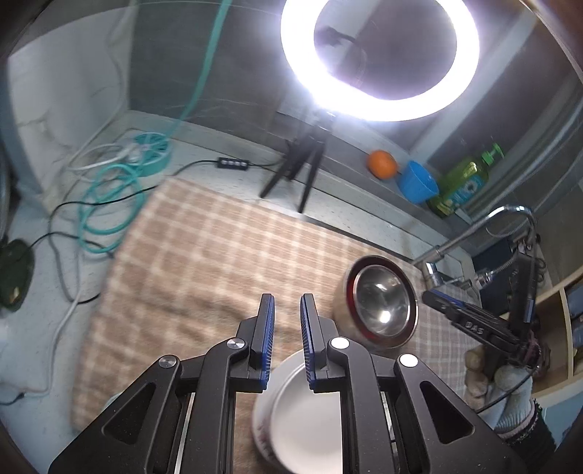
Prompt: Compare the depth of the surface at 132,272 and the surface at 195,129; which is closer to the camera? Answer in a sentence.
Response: The surface at 132,272 is closest.

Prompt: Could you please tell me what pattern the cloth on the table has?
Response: A checked pattern

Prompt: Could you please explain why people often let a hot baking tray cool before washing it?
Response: Letting it cool helps prevent burns and stops the tray from warping in cold water.

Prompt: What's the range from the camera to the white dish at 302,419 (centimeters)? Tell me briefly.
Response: 22.3 centimeters or so.

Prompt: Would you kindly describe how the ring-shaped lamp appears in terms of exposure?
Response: Very bright and overexposed

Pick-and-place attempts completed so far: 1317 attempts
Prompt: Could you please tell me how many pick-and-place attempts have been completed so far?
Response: So far, 1317 pick-and-place attempts have been completed.

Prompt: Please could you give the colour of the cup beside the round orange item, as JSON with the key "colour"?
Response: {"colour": "blue"}

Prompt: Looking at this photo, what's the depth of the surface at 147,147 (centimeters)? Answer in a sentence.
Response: Its depth is about 36.1 centimeters.

